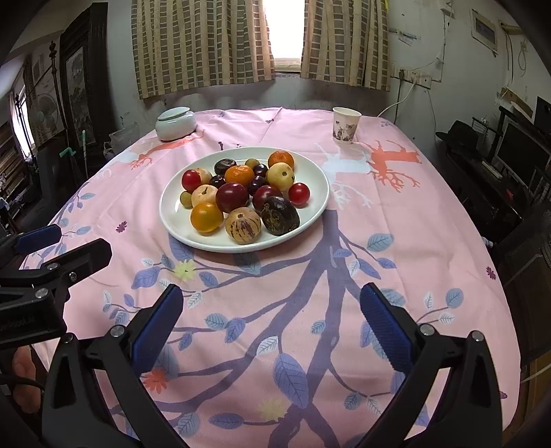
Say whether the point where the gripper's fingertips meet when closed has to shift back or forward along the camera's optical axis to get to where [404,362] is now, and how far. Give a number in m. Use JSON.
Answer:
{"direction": "back", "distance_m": 0.072}

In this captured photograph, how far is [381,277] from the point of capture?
216 mm

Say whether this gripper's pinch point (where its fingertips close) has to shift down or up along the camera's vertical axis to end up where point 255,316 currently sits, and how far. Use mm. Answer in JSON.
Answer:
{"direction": "down", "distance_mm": 54}

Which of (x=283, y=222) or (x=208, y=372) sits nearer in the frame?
(x=208, y=372)

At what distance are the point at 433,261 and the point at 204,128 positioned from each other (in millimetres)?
671

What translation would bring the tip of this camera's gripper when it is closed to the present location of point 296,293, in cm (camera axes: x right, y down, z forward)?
(2.3, 3.5, 8.5)

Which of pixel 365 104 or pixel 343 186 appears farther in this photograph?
pixel 365 104

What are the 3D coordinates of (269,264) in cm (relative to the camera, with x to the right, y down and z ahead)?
(-0.4, 4.5, 24.1)

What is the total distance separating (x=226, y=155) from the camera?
39.2 cm

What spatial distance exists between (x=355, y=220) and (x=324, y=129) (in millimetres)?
379

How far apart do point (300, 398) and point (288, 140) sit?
1.690ft

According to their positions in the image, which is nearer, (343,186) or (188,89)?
(343,186)

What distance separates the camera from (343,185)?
347 millimetres

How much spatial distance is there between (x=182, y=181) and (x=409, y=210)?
360 millimetres

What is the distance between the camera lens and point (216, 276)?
23.0 centimetres

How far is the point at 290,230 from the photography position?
251 millimetres

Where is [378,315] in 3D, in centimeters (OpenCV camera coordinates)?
(5.1, 4.3, 8.6)

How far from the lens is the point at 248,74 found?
2.980 feet

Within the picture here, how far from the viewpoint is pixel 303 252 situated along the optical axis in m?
0.253

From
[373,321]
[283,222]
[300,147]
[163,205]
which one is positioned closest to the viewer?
[373,321]

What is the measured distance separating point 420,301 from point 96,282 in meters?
0.417

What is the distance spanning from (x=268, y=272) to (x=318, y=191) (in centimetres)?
14.7

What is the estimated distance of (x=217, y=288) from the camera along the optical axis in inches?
8.68

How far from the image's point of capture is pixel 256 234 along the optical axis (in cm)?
25.0

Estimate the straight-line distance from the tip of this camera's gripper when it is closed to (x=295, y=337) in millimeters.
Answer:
87

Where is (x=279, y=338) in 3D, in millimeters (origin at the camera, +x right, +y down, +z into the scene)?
(6, 106, 179)

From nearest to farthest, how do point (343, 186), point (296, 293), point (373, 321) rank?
1. point (373, 321)
2. point (296, 293)
3. point (343, 186)
